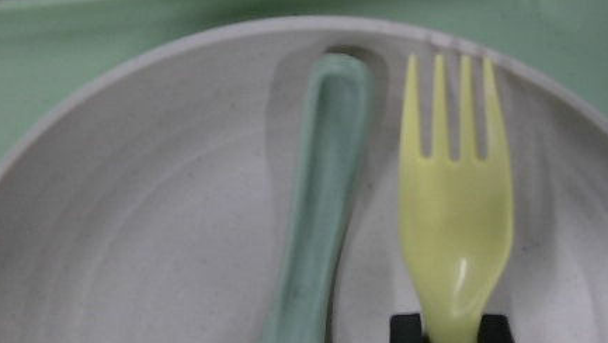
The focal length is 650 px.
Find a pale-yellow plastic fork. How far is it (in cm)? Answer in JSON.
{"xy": [455, 193], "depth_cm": 14.9}
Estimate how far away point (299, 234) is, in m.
0.171
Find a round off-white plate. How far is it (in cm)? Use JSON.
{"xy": [114, 256], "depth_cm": 17.1}
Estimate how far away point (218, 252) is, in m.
0.173
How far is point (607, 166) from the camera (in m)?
0.166
